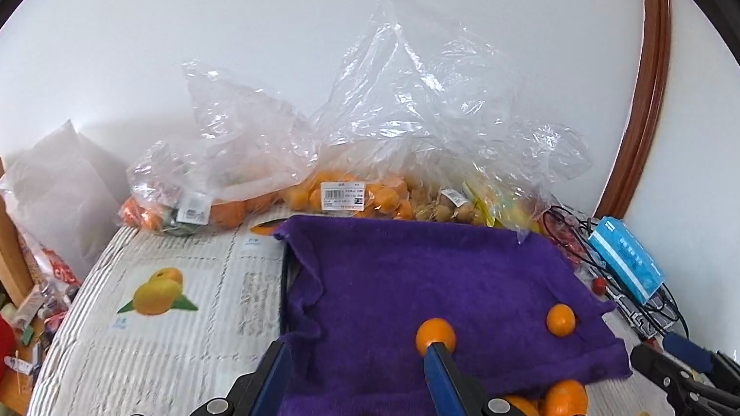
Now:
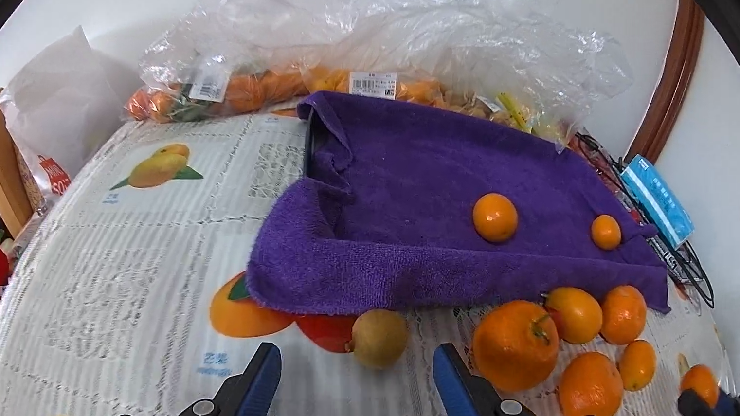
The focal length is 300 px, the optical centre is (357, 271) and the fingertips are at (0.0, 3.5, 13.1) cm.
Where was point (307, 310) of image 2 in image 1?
out of view
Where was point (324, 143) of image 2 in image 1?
[298, 275]
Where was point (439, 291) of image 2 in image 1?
out of view
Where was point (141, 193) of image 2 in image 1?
[146, 320]
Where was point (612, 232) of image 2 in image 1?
[566, 321]
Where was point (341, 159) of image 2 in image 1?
[313, 293]
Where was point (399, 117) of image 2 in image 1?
[366, 236]
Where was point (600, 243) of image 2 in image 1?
[555, 332]
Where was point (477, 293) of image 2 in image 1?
out of view
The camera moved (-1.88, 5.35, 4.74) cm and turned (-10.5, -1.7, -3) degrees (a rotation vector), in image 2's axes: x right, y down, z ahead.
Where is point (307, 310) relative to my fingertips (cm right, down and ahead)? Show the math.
In image 1: out of view, so can't triangulate
Depth ≈ 13.6 cm
Right of the camera = (x - centre x) × depth / focal length = (307 - 357) × 13.6 / 300 = -2.3 cm
Down from the camera = (y - centre y) × depth / focal length = (310 - 271) × 13.6 / 300 = 1.8 cm
Offset = (right, down, depth) - fingertips = (-2.3, 1.8, 13.6) - (0.0, 3.5, 13.1) = (-2.3, -1.7, 0.5) cm
If I closed now, would that point be between the fingertips? maybe
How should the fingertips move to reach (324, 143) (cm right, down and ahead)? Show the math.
In image 1: (298, 275)
Lens distortion: too large to triangulate
Depth ≈ 22.1 cm
Right of the camera ≈ -2.6 cm
Down from the camera ≈ -10.1 cm
Offset = (right, down, depth) - fingertips = (-2.6, -10.1, 22.1) - (0.0, 3.5, 13.1) = (-2.6, -13.6, 9.0) cm
If I closed now, would that point be between the fingertips? no
